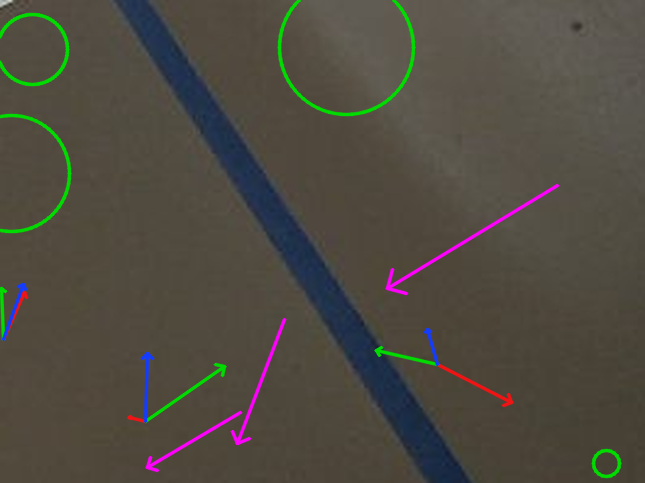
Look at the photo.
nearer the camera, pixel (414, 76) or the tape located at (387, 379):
the tape located at (387, 379)
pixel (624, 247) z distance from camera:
339 mm
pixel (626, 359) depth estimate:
322 mm
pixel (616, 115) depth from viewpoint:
361 mm
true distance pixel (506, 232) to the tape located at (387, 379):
59 mm
